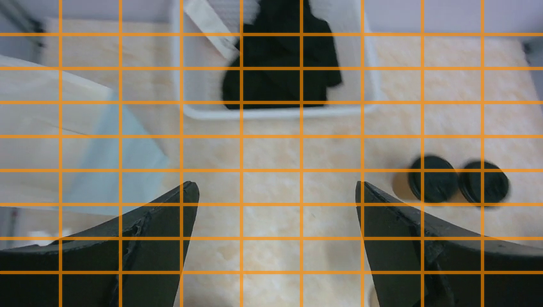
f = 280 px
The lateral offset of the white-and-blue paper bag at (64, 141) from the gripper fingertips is 182 mm left.
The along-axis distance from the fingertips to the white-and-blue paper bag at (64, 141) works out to 78 mm.
